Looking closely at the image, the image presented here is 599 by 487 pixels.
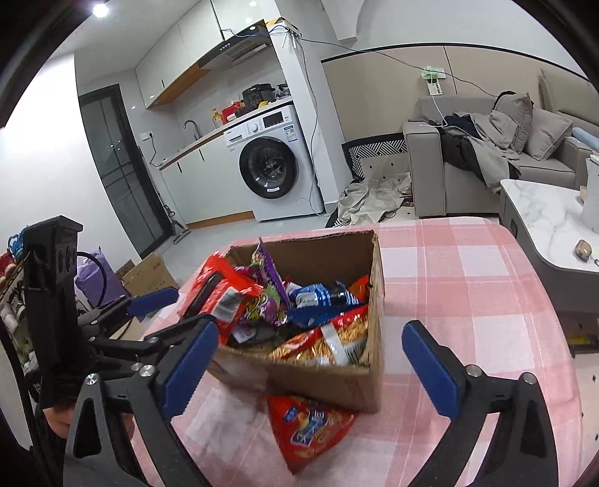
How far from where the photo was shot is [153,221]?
2.288 metres

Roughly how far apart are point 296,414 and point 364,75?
2147 millimetres

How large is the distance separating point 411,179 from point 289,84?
1075 mm

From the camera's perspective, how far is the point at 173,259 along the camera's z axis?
6.831ft

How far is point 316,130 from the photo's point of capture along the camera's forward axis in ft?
4.764

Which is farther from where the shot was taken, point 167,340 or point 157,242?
point 157,242

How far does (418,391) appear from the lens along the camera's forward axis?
0.187 metres

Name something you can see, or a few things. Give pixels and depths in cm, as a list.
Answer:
- red snack bag (307, 427): 15.3 cm
- red noodle packet (217, 296): 20.0 cm
- cardboard box (348, 382): 13.8 cm
- blue packet (322, 296): 20.7 cm

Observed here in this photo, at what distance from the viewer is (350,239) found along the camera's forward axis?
0.837 feet

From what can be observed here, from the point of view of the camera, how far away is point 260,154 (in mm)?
1702

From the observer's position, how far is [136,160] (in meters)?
1.939

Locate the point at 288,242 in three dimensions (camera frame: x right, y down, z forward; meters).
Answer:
(-0.027, -0.020, 0.285)

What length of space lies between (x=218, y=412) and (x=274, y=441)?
3.37 inches

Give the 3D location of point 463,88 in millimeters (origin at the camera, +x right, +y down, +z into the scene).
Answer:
(1254, -1392, 1168)

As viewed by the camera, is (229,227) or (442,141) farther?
(229,227)

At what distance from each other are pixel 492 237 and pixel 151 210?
301.3 cm

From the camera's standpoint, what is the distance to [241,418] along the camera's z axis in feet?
0.692

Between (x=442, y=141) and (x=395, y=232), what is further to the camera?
(x=442, y=141)
